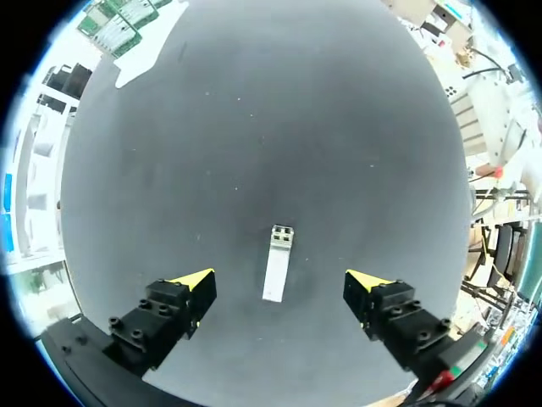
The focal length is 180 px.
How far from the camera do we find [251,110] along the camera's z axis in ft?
0.406

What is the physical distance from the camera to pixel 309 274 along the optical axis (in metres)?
0.121

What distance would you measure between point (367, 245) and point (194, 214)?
13.3 cm

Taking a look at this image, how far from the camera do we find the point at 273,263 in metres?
0.115

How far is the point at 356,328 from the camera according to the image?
118 millimetres

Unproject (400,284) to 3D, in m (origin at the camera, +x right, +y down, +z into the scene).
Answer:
(0.062, 0.039, 0.069)

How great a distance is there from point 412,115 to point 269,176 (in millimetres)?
150

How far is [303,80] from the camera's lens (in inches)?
4.81

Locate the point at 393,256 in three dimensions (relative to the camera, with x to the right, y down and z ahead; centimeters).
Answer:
(9.2, 4.0, 11.8)

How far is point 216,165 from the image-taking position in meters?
0.124

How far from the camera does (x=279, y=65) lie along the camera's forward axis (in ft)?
0.404

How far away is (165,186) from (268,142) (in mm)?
92

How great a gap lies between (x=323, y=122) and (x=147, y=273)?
0.204 m

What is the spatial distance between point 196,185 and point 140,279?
0.386ft

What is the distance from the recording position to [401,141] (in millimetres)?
119

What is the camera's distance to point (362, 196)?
12.0 cm

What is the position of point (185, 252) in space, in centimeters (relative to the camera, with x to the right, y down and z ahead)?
(-7.4, 3.6, 12.5)

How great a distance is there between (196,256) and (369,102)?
0.633ft
